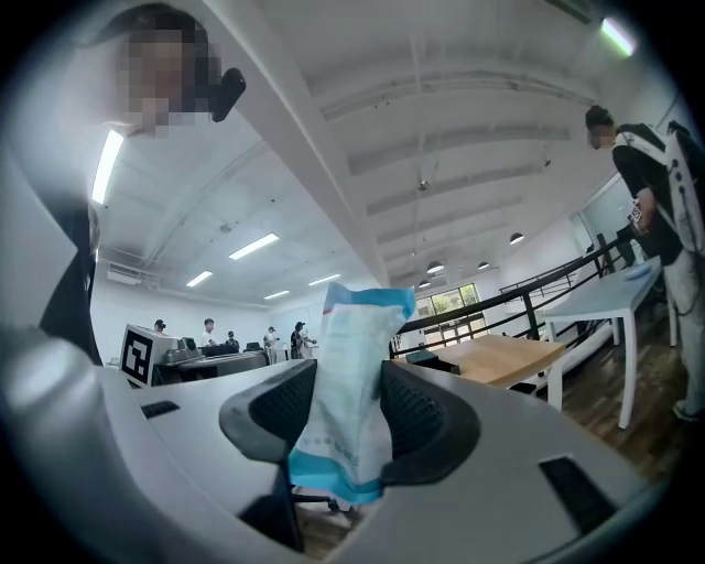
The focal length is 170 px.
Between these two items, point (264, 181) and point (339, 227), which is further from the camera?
point (264, 181)

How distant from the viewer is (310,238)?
4716mm

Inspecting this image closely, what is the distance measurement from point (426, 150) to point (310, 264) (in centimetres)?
536.5

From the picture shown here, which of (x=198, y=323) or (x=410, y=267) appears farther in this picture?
(x=410, y=267)

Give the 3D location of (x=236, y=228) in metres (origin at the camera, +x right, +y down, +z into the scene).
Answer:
(-2.739, -1.265, 3.465)

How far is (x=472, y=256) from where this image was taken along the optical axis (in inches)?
272.32

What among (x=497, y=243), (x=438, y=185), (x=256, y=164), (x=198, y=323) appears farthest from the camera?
(x=497, y=243)

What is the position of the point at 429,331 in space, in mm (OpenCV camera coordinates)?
(4337, 2753, 8492)

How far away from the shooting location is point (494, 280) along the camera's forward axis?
20.778 feet

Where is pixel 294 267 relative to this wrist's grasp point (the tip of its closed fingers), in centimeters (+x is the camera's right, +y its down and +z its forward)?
(-217.3, -60.2, 623.9)

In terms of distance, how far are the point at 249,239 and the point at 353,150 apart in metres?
3.371

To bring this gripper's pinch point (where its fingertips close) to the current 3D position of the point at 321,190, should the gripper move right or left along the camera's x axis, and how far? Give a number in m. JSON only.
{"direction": "left", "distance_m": 0.239}

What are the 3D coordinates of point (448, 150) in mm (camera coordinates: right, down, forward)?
(1976, -2624, 2548)

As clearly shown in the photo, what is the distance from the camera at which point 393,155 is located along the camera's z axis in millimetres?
2486

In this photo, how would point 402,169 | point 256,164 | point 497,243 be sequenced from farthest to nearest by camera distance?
point 497,243, point 402,169, point 256,164

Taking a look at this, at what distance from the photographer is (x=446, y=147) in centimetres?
224.8

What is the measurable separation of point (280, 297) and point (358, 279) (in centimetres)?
366.5

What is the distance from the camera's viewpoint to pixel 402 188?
3.525m

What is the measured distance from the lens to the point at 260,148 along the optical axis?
1778mm

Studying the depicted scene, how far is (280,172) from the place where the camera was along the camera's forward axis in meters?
2.473

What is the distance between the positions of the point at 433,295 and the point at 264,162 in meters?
8.375

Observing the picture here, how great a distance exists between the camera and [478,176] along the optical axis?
3.310m

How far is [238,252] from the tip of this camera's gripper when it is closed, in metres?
3.656

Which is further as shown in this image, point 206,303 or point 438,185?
point 206,303

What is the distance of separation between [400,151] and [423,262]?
20.295 feet

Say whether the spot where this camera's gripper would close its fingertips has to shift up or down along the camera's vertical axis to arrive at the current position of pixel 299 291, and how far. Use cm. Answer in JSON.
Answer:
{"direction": "down", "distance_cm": 40.7}

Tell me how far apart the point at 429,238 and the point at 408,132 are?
171.98 inches
